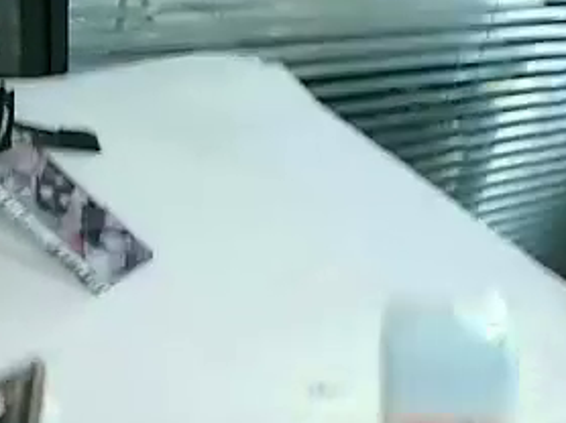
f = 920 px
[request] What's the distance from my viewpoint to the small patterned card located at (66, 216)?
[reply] Maybe 51 centimeters.
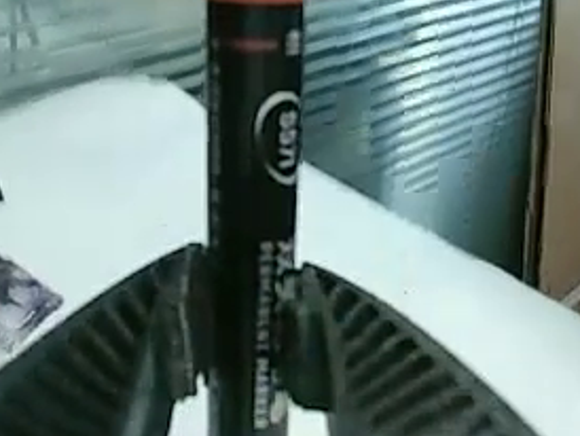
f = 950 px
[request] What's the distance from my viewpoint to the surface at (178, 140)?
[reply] Maybe 72 centimeters.
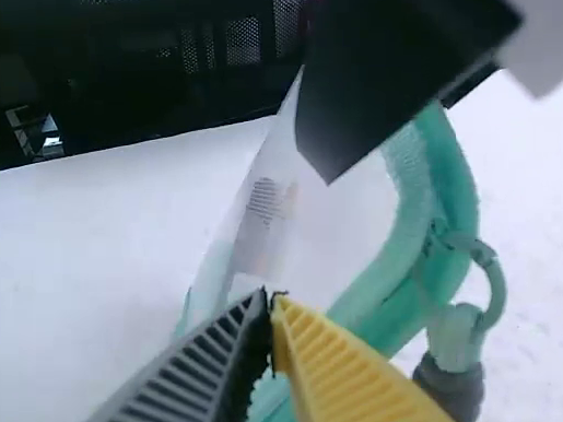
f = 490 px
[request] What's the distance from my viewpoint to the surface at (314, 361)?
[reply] Maybe 10 centimeters.
